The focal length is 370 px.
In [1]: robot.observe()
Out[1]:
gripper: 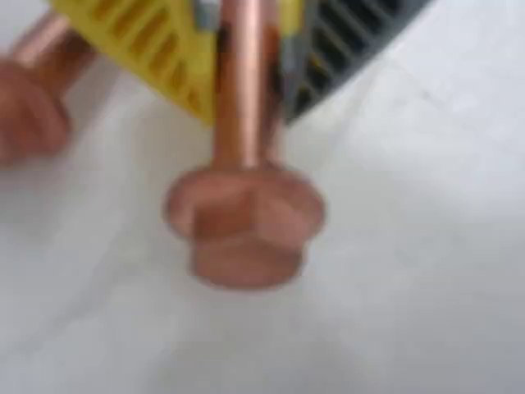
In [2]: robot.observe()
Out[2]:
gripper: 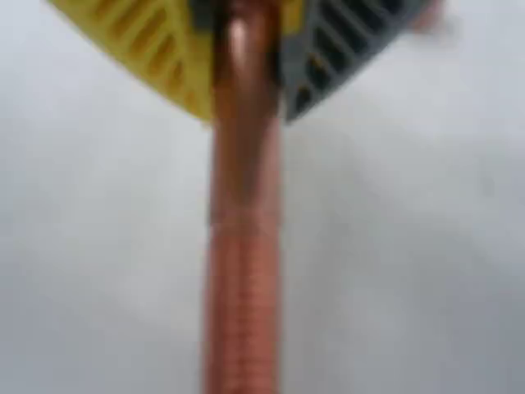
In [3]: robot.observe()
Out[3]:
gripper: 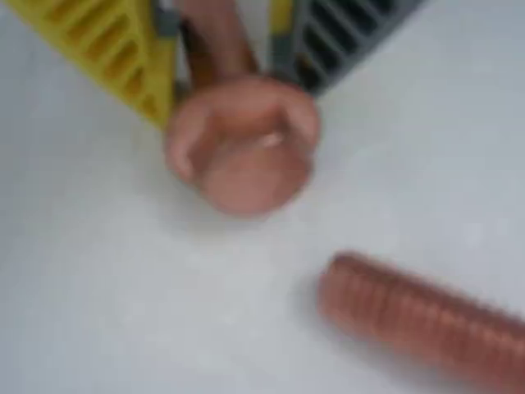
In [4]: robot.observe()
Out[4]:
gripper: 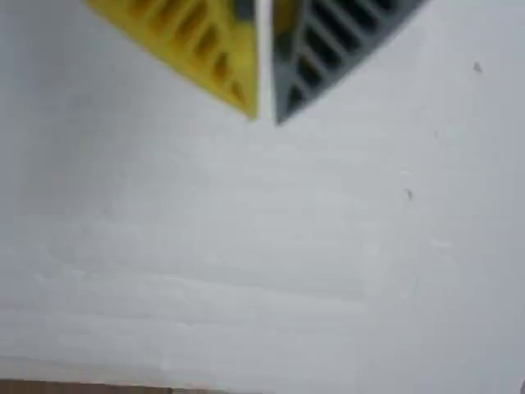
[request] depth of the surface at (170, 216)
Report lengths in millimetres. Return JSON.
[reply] {"answer_mm": 240}
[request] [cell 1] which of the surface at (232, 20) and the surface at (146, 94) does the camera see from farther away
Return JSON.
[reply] {"answer": "surface at (146, 94)"}
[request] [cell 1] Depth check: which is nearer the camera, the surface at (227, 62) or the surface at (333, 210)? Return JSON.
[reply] {"answer": "surface at (227, 62)"}
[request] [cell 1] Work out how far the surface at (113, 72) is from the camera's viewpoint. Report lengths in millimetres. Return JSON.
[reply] {"answer_mm": 131}
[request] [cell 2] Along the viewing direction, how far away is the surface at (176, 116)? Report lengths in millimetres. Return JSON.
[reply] {"answer_mm": 139}
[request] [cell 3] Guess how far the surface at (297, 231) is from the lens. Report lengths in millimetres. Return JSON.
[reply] {"answer_mm": 141}
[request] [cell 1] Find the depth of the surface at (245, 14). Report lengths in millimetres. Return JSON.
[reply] {"answer_mm": 85}
